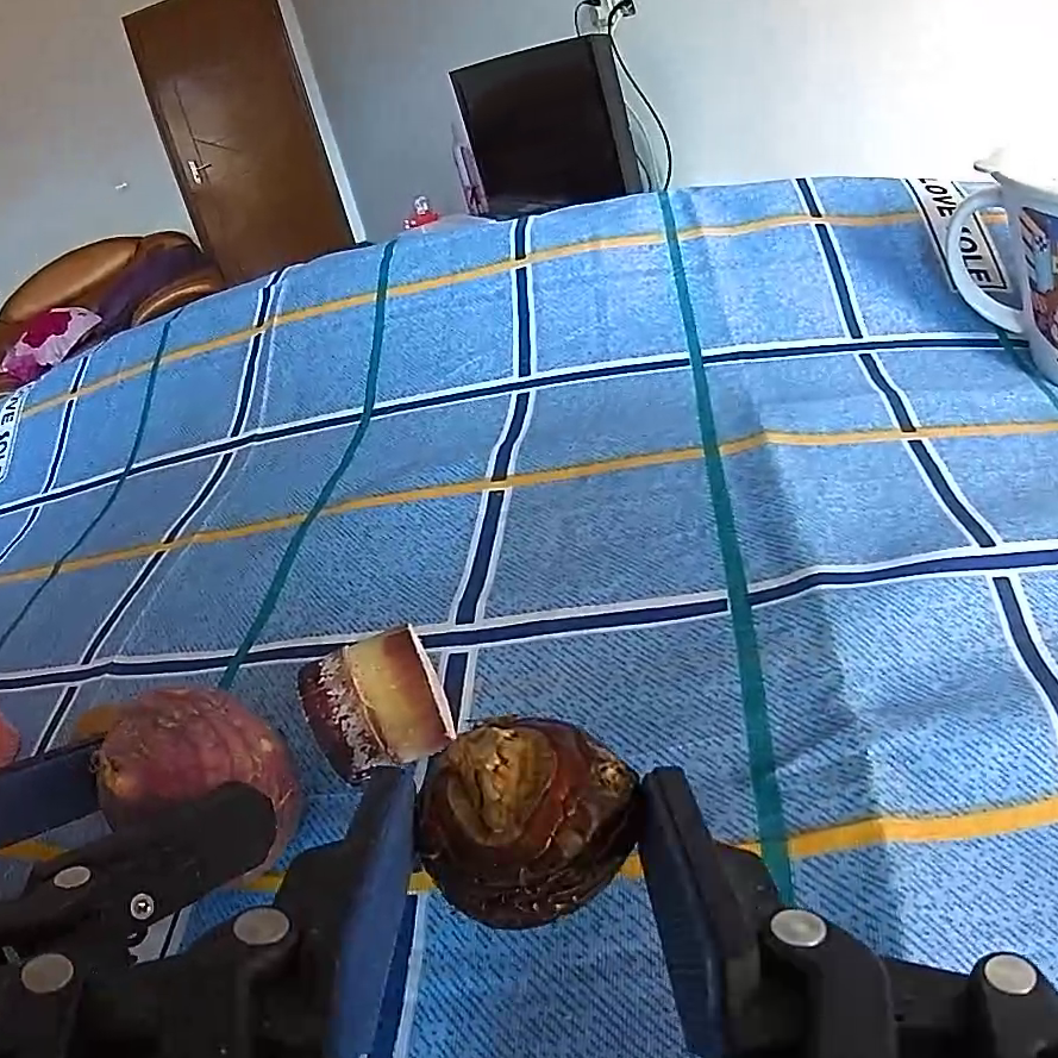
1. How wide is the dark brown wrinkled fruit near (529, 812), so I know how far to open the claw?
approx. 34 mm
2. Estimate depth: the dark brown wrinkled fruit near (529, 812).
approx. 110 mm
